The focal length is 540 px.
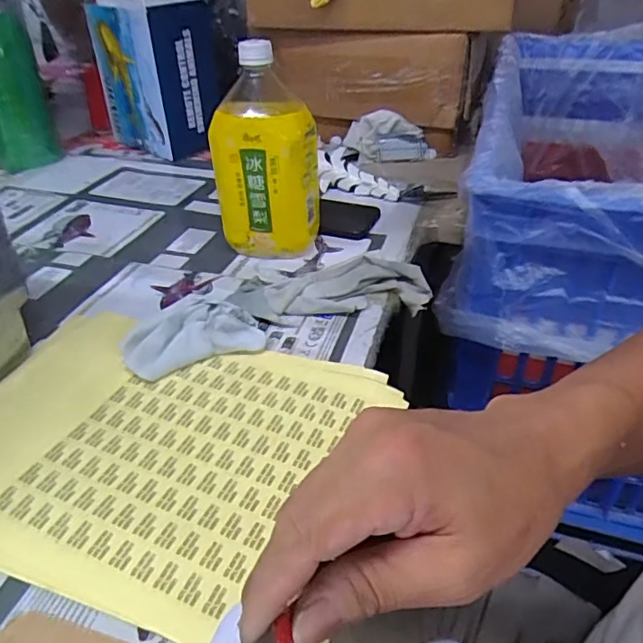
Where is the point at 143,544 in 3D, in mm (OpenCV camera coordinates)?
(-98, 123, 299)

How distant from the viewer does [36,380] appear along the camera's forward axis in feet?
1.369

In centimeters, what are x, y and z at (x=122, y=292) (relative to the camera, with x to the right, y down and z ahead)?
(-19.4, -2.8, 52.6)

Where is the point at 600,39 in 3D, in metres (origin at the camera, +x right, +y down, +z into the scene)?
(0.545, -0.552, 1.058)

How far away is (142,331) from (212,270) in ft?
0.458

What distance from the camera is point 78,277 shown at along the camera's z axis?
55.2 cm

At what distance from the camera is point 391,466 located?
195mm

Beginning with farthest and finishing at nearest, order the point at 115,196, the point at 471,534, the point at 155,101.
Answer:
the point at 155,101 → the point at 115,196 → the point at 471,534

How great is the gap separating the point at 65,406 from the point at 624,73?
117.8 centimetres

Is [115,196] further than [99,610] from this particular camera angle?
Yes

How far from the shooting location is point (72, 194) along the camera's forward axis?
713 millimetres

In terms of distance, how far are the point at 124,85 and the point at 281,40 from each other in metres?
0.241

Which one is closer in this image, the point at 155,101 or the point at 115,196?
the point at 115,196

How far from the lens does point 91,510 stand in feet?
1.042

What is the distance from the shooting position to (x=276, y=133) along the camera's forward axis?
19.24 inches

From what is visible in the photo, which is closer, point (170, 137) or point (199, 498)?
point (199, 498)

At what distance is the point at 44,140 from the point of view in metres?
0.816

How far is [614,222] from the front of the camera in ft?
1.493

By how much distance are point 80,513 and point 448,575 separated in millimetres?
221

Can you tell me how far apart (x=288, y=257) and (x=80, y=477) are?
12.16 inches

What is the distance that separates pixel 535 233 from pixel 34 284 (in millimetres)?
484

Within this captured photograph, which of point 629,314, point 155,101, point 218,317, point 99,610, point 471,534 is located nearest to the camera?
point 471,534

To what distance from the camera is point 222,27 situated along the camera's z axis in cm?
89.8
